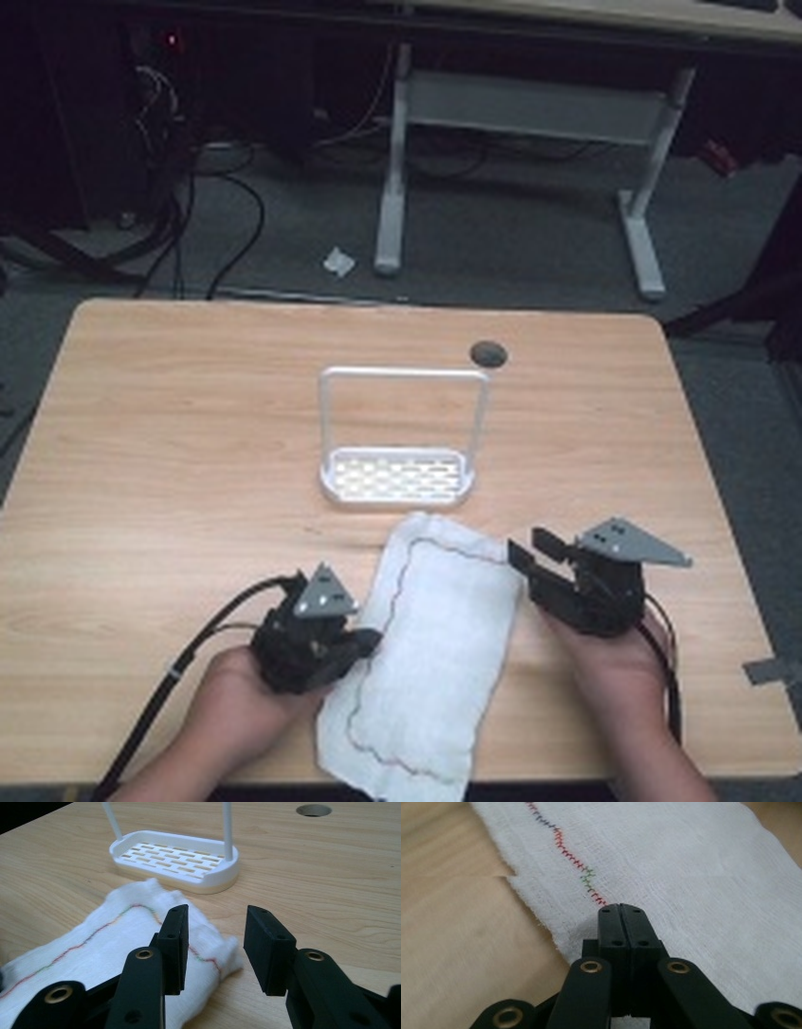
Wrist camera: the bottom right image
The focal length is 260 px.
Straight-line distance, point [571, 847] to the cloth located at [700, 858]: 8.1 cm.
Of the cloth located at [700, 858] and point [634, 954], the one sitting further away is the cloth located at [700, 858].
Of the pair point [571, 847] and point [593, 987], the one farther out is point [571, 847].
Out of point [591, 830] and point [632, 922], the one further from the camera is point [591, 830].
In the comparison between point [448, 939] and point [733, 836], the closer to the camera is point [448, 939].
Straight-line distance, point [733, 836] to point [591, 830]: 10.6 cm.
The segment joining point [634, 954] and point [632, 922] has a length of 1.8 cm.
